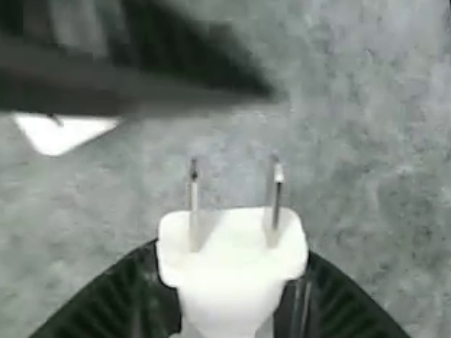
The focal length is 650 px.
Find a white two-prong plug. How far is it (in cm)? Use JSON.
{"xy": [231, 260], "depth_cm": 11.3}
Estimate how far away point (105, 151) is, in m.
0.19
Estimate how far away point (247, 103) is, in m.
0.08
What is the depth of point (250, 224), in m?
0.12
